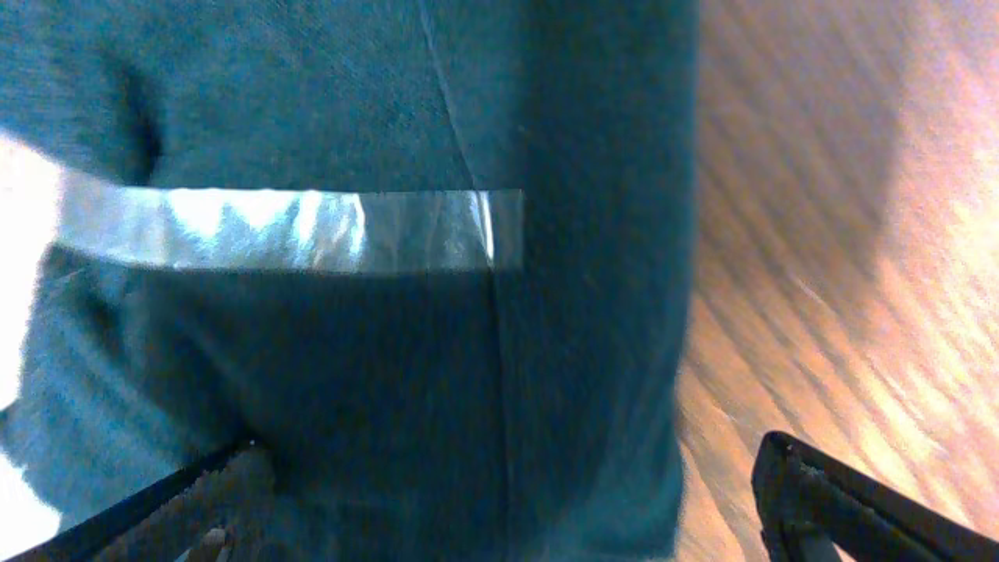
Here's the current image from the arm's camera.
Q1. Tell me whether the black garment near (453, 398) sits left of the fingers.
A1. Yes

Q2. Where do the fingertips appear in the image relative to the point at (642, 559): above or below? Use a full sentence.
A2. The fingertips appear above the point at (642, 559) in the image.

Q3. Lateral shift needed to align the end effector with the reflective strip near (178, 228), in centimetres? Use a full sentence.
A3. Relative to the jaws, the side-to-side position of the reflective strip near (178, 228) is 6.4 cm to the left.

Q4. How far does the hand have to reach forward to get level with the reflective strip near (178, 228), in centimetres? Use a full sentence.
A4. Measured along the approach axis, the fingertips are short of the reflective strip near (178, 228) by 2.5 cm.

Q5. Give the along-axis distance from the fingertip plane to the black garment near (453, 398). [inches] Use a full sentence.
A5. For the fingertips to be even with the black garment near (453, 398), the arm must advance 0.7 in.

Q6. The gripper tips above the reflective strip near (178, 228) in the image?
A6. No.

